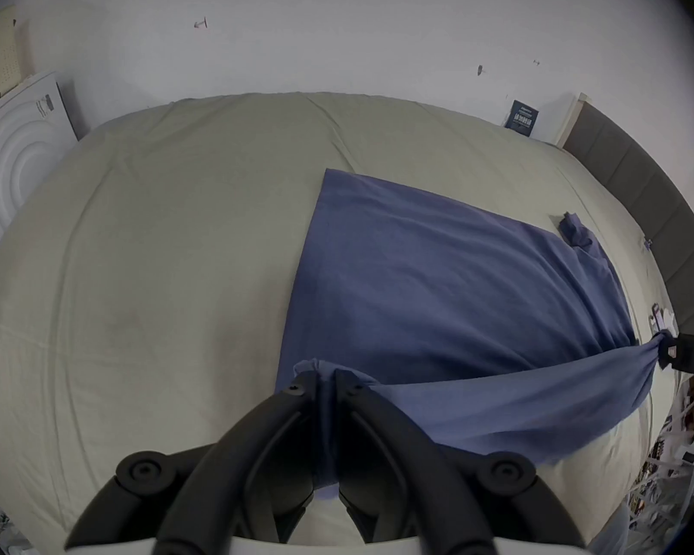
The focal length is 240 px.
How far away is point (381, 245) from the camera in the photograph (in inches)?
9.93

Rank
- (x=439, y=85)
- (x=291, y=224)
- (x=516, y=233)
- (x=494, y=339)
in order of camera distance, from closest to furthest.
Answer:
(x=494, y=339), (x=291, y=224), (x=516, y=233), (x=439, y=85)

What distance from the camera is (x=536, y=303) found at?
0.236m

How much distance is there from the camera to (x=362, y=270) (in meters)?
0.231

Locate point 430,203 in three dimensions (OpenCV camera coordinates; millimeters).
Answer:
(110, -95, 300)

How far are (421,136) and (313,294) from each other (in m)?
0.431

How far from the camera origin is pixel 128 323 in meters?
0.164

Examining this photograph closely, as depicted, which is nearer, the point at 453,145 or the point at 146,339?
the point at 146,339

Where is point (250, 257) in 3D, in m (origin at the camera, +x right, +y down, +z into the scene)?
(-0.093, -0.019, 0.223)

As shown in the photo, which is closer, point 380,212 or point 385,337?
point 385,337

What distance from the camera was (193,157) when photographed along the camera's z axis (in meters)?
0.312

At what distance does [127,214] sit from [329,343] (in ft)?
1.024

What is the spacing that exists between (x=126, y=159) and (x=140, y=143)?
71 millimetres

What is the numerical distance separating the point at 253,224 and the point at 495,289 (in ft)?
0.901

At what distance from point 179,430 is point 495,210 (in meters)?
0.462

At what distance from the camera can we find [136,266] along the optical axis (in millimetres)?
196

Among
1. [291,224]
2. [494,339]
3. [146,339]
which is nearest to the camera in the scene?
[146,339]

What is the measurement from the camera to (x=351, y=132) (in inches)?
15.89

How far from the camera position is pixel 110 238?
8.14 inches

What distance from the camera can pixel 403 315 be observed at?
0.210 m

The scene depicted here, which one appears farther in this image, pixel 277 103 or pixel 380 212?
pixel 277 103

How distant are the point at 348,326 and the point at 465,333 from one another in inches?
4.22

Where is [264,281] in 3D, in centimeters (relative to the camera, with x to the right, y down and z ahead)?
(-7.4, 0.4, 21.2)
